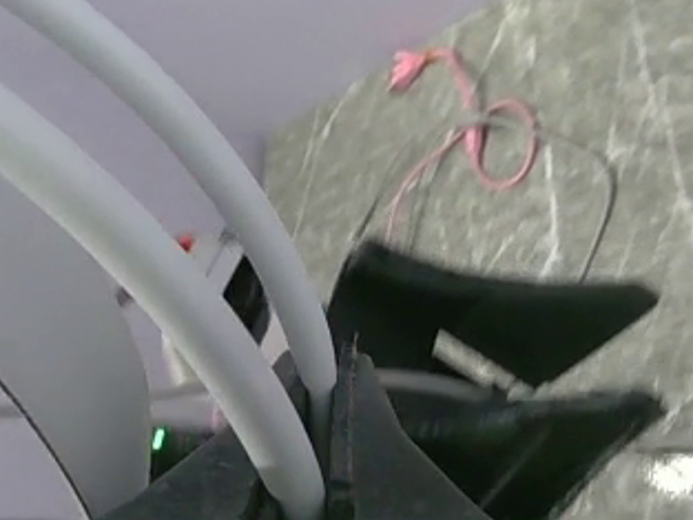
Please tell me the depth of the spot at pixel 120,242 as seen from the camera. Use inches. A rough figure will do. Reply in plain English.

The depth of the spot at pixel 120,242 is 3 in.

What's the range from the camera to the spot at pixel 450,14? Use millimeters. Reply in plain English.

Measured from the camera, the spot at pixel 450,14 is 838 mm away.

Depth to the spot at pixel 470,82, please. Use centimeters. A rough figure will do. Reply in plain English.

Seen from the camera, the spot at pixel 470,82 lies at a depth of 80 cm.

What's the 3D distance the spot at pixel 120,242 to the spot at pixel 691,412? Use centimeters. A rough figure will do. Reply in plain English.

Going straight from the spot at pixel 120,242 to the spot at pixel 691,412 covers 52 cm.

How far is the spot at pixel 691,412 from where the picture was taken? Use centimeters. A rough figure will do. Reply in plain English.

Looking through the camera, the spot at pixel 691,412 is about 54 cm away.

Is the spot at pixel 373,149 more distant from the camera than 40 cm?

yes

